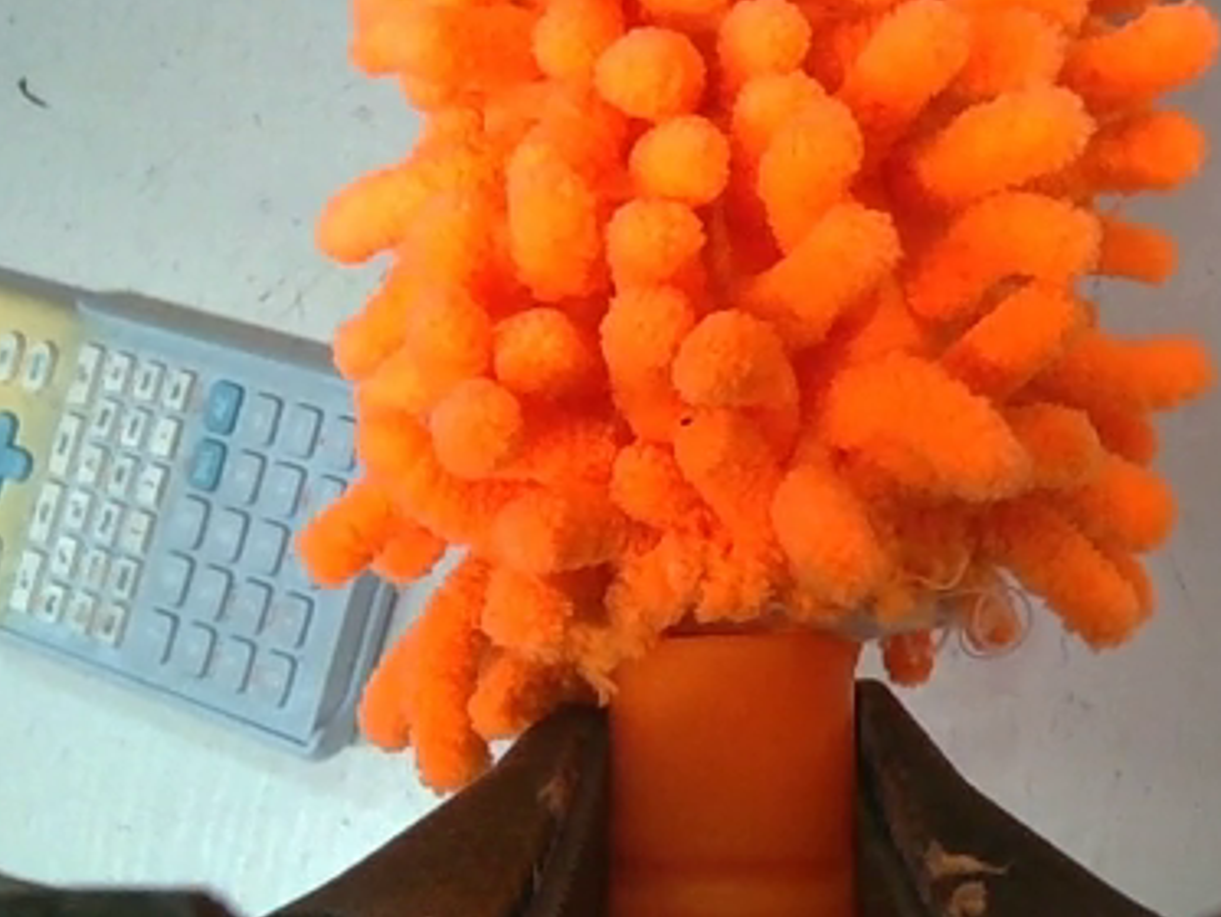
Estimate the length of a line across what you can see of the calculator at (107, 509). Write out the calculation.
Actual span ≈ 8.4 cm
Edges: (63, 657), (169, 306)
Apparent span = √((169 − 63)² + (657 − 306)²) = 367 px
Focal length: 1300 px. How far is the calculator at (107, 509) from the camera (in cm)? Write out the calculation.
Depth = focal length × actual span / apparent span = 1300 × 8.4 / 367 = 29.8 cm
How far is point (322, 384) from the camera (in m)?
0.278
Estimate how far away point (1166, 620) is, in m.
0.240
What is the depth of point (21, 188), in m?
0.324
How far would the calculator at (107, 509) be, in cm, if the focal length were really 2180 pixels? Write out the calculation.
Depth = focal length × actual span / apparent span = 2180 × 8.4 / 367 = 49.9 cm
